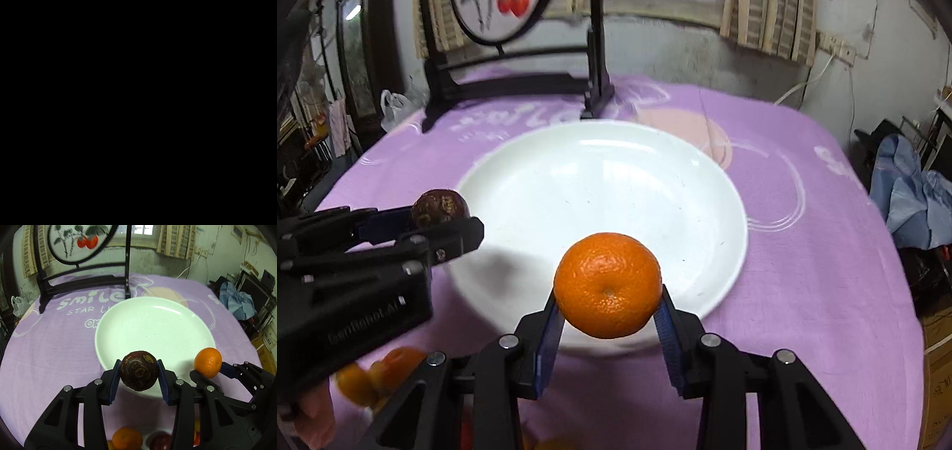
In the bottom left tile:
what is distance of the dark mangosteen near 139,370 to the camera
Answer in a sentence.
In camera coordinates, the dark mangosteen near 139,370 has a depth of 9.5 cm.
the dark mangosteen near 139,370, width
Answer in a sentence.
The span of the dark mangosteen near 139,370 from edge to edge is 3.8 cm.
